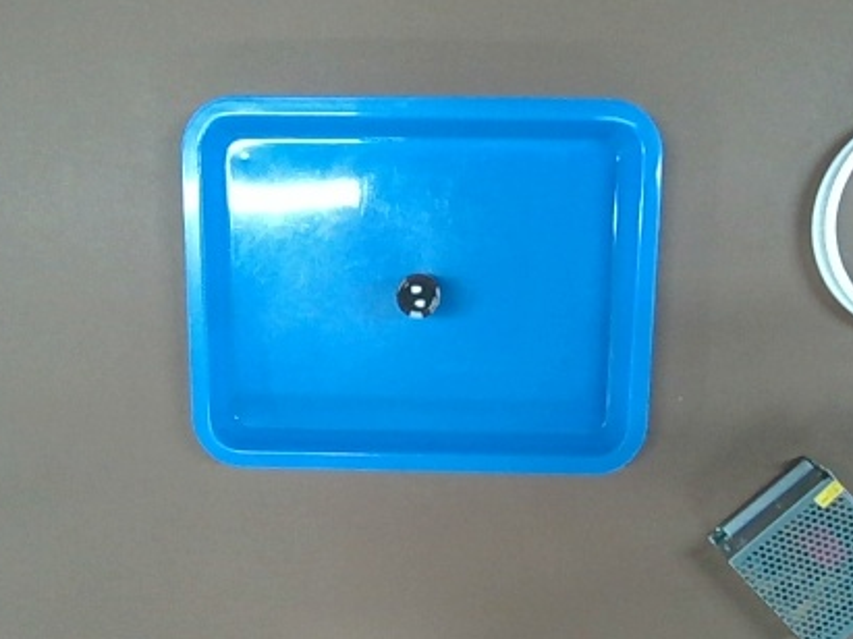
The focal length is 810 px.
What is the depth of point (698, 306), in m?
0.602
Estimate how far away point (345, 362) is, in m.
0.612
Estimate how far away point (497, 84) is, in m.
0.575
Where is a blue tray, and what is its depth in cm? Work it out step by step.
Location: (320, 200)
Opposite edges: (187, 285), (654, 285)
Apparent size = 654 - 187 = 467 px
Real size: about 33.4 cm
Depth = focal length * real size / apparent size = 810 * 33.4 / 467 = 57.9 cm
